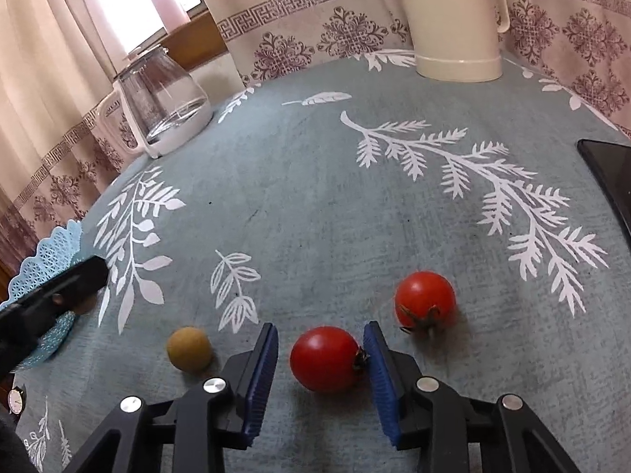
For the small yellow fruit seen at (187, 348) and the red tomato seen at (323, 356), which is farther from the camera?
small yellow fruit
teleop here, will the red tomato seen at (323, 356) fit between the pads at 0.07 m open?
yes
